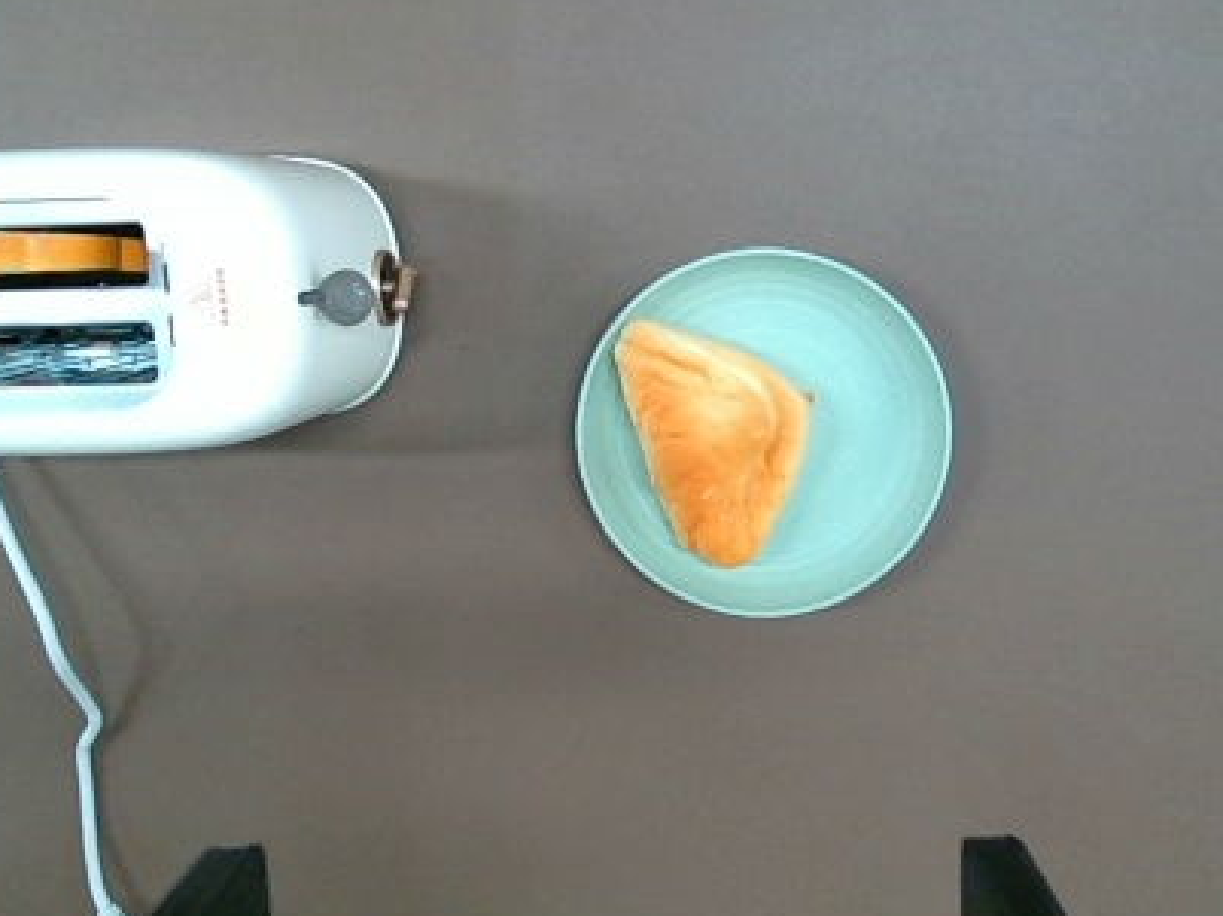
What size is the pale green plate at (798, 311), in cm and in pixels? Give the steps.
Real size ≈ 19.9 cm
Edge pixels: (632, 562), (893, 302)
Size in the image = √((893 - 632)² + (562 - 302)²) = 368 px
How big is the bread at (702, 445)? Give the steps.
Real size ≈ 9.7 cm
Edge pixels: (627, 407), (790, 489)
Size in the image = √((790 - 627)² + (489 - 407)²) = 182 px
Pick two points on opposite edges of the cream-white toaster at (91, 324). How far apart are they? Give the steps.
Real size ≈ 12.7 cm
Edge pixels: (86, 149), (96, 450)
Size in the image = √((96 - 86)² + (450 - 149)²) = 301 px
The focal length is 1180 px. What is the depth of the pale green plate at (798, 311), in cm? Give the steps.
Distance = focal length · real size / size in the image = 1180 · 19.9 / 368 = 63.8 cm
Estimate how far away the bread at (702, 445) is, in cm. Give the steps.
Distance = focal length · real size / size in the image = 1180 · 9.7 / 182 = 62.9 cm
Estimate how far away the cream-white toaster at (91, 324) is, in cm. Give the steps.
Distance = focal length · real size / size in the image = 1180 · 12.7 / 301 = 49.8 cm
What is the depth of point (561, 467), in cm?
65.3
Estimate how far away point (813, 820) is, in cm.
68.0
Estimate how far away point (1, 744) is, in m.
0.695
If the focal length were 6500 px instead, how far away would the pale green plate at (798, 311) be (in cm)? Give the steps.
Distance = focal length · real size / size in the image = 6500 · 19.9 / 368 = 351.5 cm
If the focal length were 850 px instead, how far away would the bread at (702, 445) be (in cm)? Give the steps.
Distance = focal length · real size / size in the image = 850 · 9.7 / 182 = 45.3 cm
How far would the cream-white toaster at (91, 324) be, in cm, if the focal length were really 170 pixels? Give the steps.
Distance = focal length · real size / size in the image = 170 · 12.7 / 301 = 7.2 cm
